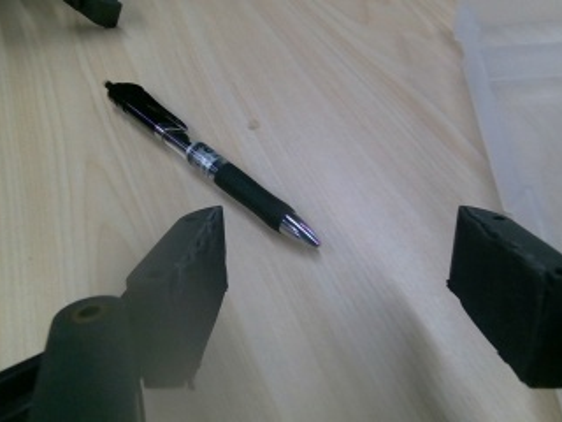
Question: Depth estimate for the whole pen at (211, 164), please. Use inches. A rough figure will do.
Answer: approximately 7 inches

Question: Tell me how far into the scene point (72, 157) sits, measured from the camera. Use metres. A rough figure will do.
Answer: approximately 0.20 metres

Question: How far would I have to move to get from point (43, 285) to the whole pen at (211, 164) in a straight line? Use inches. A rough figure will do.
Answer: approximately 3 inches

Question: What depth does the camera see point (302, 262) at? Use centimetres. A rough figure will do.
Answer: approximately 15 centimetres

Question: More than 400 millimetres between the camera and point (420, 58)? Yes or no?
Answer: no

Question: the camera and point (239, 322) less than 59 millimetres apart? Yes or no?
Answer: no

